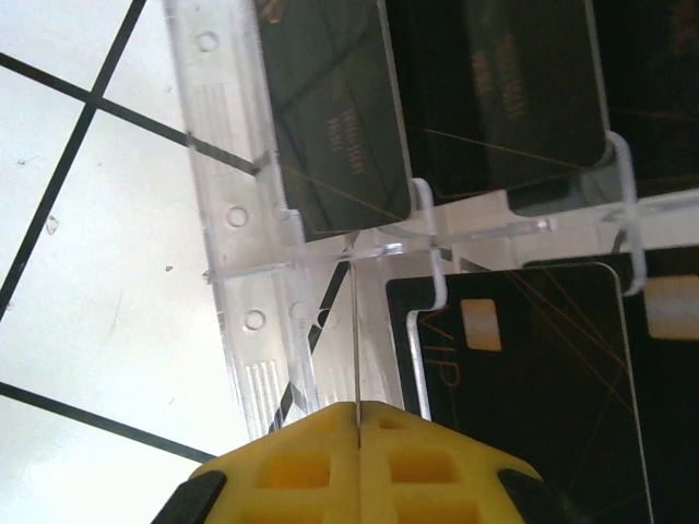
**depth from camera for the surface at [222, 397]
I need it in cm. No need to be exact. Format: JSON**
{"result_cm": 15}

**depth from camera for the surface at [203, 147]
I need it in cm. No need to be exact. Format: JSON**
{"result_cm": 15}

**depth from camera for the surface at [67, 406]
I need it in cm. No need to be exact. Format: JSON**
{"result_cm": 14}

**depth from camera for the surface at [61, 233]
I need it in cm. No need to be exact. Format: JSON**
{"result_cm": 14}

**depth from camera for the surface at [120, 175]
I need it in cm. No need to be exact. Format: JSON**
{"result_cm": 15}

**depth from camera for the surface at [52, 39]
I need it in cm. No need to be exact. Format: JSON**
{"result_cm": 14}

